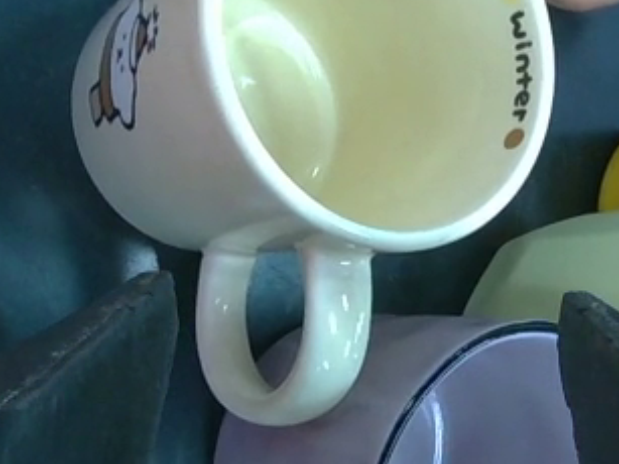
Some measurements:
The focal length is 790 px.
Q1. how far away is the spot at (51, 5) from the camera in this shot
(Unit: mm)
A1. approximately 208 mm

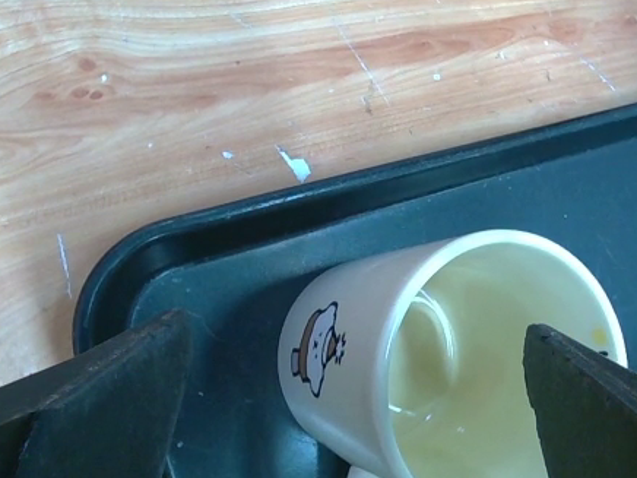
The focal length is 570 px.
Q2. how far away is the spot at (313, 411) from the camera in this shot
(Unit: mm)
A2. approximately 186 mm

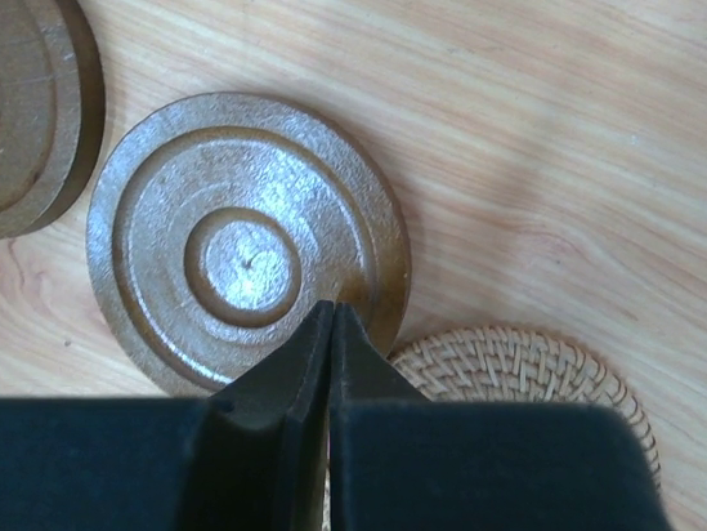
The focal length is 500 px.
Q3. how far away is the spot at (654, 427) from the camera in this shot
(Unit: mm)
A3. approximately 152 mm

